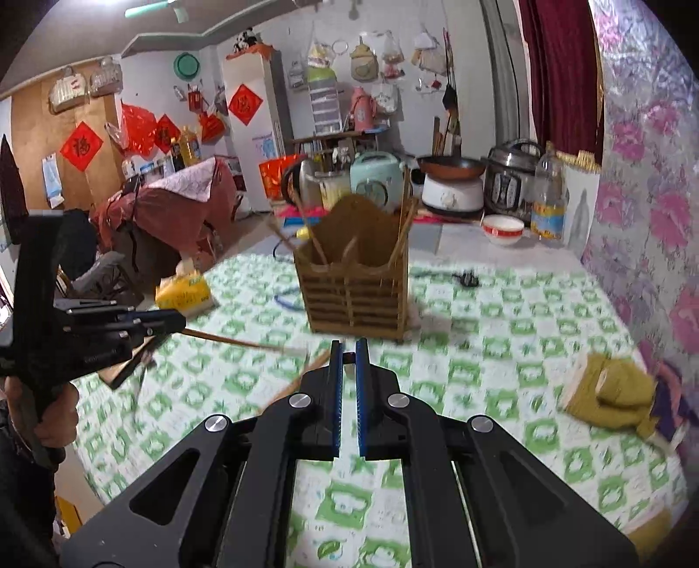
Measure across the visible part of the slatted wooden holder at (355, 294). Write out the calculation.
True size ≈ 19.9 cm
Edge pixels: (346, 335), (359, 195)
Size in pixels = √((359 − 346)² + (335 − 195)²) = 141 px
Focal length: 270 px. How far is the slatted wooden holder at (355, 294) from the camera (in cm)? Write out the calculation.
Distance from the camera = focal length × true size / size in pixels = 270 × 19.9 / 141 = 38.1 cm
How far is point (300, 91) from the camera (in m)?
2.096
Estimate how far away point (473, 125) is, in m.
1.734
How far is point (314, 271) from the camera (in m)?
0.351
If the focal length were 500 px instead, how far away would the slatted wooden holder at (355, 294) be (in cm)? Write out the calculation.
Distance from the camera = focal length × true size / size in pixels = 500 × 19.9 / 141 = 70.6 cm
